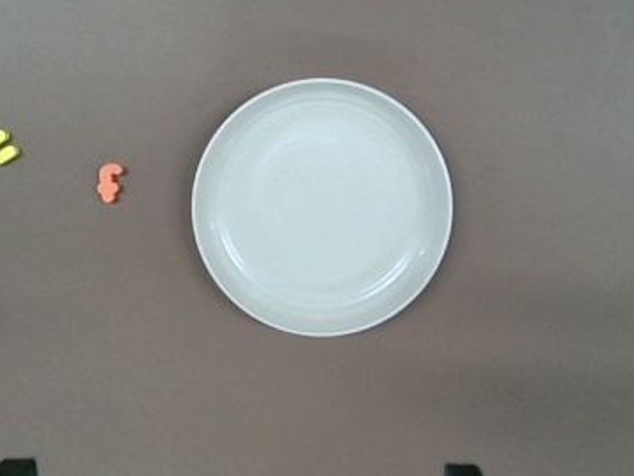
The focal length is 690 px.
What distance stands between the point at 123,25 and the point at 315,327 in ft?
0.92

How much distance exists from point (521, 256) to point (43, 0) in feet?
1.39

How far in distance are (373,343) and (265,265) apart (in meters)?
0.11

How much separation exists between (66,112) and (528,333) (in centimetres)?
41.1

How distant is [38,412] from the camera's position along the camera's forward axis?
580 mm

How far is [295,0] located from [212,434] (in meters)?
0.36

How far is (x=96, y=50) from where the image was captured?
1.723 ft

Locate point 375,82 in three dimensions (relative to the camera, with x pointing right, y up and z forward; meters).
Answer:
(0.045, 0.120, 0.531)

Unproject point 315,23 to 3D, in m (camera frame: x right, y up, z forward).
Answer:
(-0.002, 0.163, 0.522)

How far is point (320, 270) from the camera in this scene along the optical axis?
1.814 ft

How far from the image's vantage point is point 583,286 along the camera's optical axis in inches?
22.02

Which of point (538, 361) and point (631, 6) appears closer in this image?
point (631, 6)

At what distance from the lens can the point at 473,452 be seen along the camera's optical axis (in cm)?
58.4

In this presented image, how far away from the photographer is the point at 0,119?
535 mm

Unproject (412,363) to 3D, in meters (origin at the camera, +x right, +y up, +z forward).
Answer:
(0.079, -0.103, 0.571)

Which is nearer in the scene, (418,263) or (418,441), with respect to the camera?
(418,263)

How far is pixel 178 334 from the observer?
568 mm

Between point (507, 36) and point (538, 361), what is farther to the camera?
point (538, 361)

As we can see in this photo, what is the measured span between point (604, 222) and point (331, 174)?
8.66 inches

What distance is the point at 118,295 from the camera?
56.1 centimetres

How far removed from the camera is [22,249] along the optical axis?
55.4cm
